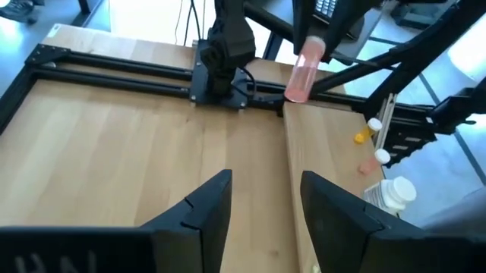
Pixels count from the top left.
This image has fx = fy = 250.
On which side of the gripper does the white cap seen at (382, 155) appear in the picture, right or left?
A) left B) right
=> B) right
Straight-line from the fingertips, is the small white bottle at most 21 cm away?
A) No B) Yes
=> A) No
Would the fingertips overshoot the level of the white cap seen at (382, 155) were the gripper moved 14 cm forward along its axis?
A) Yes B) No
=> B) No
